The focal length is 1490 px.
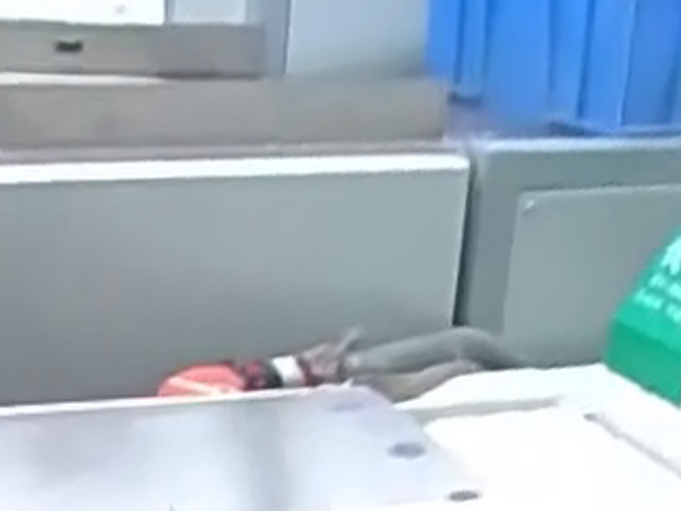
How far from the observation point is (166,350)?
4.455ft

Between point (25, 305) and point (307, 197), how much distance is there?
0.848 ft

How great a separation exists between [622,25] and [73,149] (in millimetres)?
623

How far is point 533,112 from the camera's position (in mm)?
1661

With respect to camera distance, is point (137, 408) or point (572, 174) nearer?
point (137, 408)

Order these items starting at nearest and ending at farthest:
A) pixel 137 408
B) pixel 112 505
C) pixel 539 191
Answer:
pixel 112 505
pixel 137 408
pixel 539 191

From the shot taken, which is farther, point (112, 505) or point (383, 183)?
point (383, 183)

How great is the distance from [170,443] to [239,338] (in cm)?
42.5

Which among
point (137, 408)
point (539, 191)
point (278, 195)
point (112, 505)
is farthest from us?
point (539, 191)

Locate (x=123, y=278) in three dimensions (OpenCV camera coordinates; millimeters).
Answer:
(-186, 20, 1272)

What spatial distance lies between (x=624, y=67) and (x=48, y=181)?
2.146 ft

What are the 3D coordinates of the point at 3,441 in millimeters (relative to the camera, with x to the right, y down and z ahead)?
(-204, 112, 888)

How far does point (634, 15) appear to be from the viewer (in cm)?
156.5

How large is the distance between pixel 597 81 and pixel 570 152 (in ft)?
0.379

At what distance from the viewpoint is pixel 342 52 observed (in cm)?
238.0

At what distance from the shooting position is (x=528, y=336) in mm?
1568

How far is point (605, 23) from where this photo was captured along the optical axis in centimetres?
159.5

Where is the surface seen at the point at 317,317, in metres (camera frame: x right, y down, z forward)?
(-0.022, 0.059, 1.416)

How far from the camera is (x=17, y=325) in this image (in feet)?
4.159

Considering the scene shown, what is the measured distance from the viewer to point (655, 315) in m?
1.281

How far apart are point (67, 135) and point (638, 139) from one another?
0.621 meters

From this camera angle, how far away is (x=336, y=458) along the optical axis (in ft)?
3.061

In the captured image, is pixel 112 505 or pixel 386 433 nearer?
pixel 112 505
